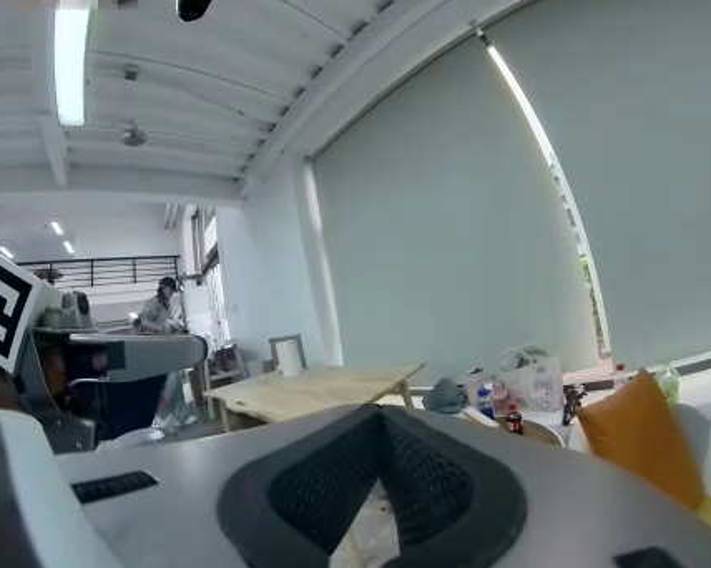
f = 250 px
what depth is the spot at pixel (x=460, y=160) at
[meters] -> approx. 1.295 m
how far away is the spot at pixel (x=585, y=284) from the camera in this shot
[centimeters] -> approx. 91.2 cm
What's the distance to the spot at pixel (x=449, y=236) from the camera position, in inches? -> approx. 55.2 in
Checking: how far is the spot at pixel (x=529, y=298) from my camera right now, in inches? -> approx. 43.6 in
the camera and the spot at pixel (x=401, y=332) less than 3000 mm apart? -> yes
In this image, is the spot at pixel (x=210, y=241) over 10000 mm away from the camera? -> no
